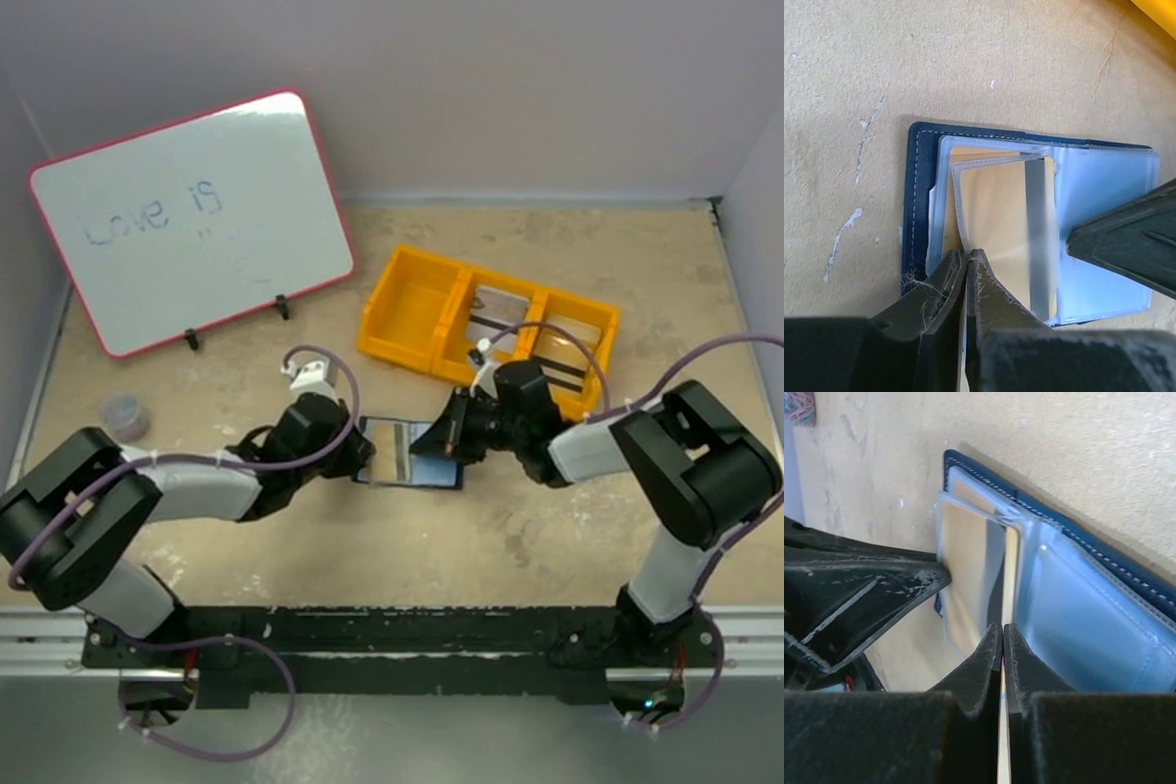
(1) how far sideways is the thin credit card at <1011, 567> from the tool tip
Reply in plain English.
Solution: About 0.3 cm right, I think.
